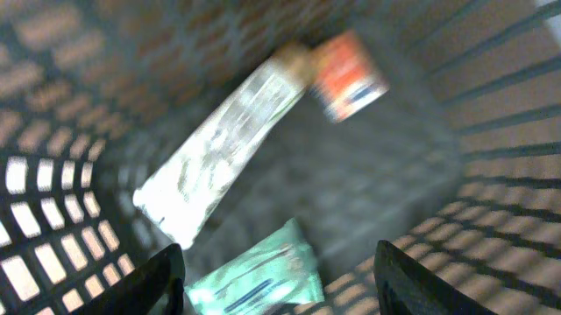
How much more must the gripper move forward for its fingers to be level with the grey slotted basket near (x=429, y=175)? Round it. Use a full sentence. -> Along the gripper's pointing direction, the grey slotted basket near (x=429, y=175) lies ahead of the fingertips by 21 centimetres.
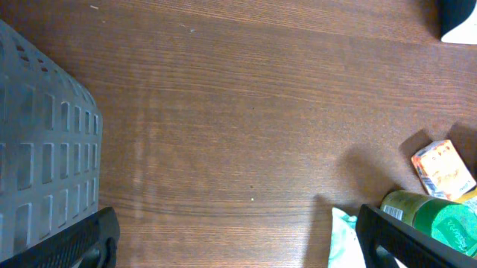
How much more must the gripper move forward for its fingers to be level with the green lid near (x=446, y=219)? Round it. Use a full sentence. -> Along the gripper's pointing direction, the green lid near (x=446, y=219) lies ahead of the fingertips by 13 centimetres.
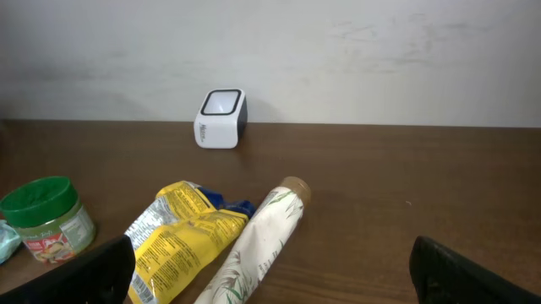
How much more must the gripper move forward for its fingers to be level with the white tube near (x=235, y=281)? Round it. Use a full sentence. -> Along the gripper's pointing direction, the white tube near (x=235, y=281) lies ahead of the fingertips by 9 centimetres.
